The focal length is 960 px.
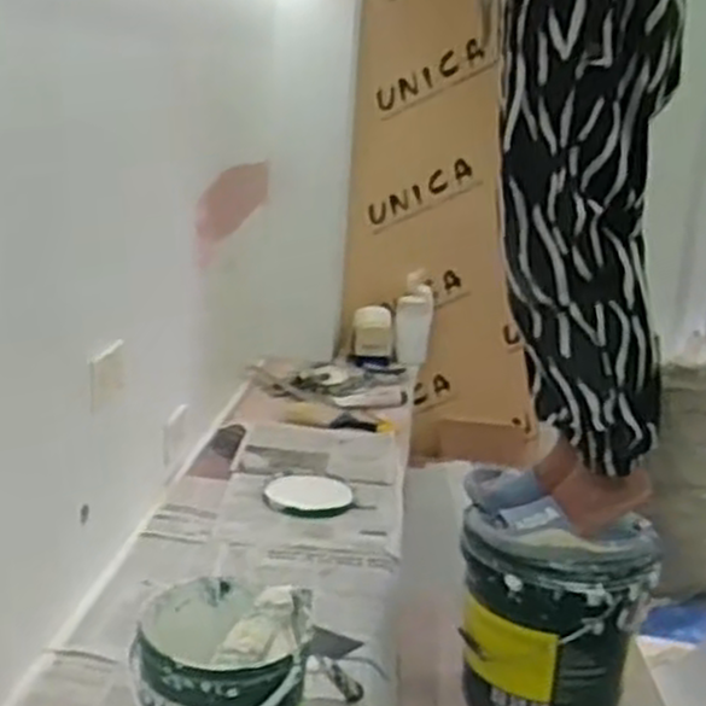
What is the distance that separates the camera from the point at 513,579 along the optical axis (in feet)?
4.93

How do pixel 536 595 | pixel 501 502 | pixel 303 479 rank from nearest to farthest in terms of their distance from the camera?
pixel 536 595
pixel 501 502
pixel 303 479

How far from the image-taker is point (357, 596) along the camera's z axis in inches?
59.37

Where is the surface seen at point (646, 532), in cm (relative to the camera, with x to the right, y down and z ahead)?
(48.8, 30.0, 161.0)

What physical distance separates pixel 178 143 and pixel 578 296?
826 mm

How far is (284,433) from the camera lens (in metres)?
2.18

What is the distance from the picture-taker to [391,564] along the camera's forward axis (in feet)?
5.42

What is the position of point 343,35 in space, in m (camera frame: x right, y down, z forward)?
(-0.025, -0.774, 2.370)

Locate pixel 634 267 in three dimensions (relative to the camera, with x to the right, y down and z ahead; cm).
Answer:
(40.2, -12.2, 139.4)

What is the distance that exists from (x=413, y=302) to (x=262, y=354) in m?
0.47

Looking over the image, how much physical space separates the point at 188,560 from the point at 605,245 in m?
0.82

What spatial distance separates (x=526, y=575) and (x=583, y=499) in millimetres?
150

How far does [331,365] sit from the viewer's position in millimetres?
2695

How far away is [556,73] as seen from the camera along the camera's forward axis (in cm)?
125.9

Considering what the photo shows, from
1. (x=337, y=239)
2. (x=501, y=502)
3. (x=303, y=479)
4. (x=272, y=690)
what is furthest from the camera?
(x=337, y=239)

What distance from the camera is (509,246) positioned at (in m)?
1.37

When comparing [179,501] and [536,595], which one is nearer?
[536,595]

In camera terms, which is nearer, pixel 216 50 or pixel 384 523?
pixel 384 523

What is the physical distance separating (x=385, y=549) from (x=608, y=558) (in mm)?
378

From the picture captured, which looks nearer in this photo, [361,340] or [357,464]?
[357,464]

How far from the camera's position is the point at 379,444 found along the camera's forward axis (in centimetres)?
217.7

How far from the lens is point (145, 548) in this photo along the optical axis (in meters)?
1.58

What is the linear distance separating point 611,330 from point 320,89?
51.52 inches
